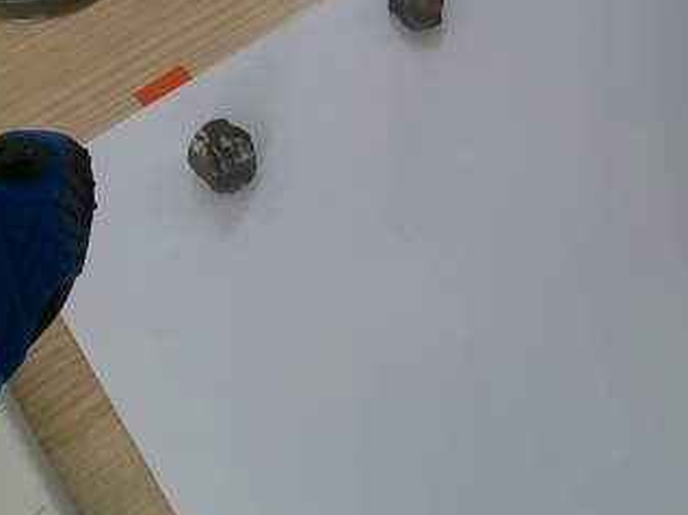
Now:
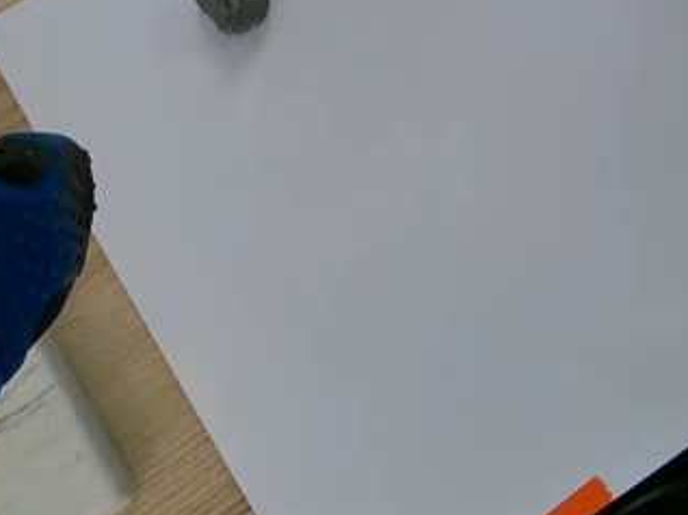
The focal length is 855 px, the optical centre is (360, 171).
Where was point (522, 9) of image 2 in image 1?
[483, 159]
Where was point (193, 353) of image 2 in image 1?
[191, 491]
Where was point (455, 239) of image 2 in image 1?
[432, 370]
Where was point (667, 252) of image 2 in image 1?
[630, 373]
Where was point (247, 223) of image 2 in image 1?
[240, 365]
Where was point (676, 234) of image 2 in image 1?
[636, 357]
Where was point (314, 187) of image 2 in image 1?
[301, 328]
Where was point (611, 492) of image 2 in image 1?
out of view
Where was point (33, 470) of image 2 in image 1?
out of view
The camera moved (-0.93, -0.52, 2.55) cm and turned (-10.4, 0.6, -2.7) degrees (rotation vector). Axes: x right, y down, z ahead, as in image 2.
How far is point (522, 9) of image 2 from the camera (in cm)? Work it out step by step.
Same point in image 1: (483, 159)
Lens distortion: small
Corrected for the turn = (483, 159) rotated by (10.4, -0.6, 2.7) degrees = (480, 8)
Parallax in x = 480 − 522 = -42 px
Pixels from centre = 480 − 360 = 120 px
Depth = (focal length × move right − pixels from centre × move ahead) / parallax = (855 × (-0.93) − 120 × 2.55) / (-42) = (-795.15 − 306) / (-42) = -1101.15 / (-42) = 26.2 cm
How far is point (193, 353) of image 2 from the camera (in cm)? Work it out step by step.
Same point in image 1: (191, 491)
Lens distortion: small
Corrected for the turn = (191, 491) rotated by (10.4, -0.6, 2.7) degrees = (179, 316)
Parallax in y = 316 − 353 = -37 px
Pixels from centre = 316 − 171 = 145 px
Depth = (focal length × move down − pixels from centre × move ahead) / parallax = (855 × (-0.52) − 145 × 2.55) / (-37) = (-444.6 − 369.75) / (-37) = -814.35 / (-37) = 22.0 cm
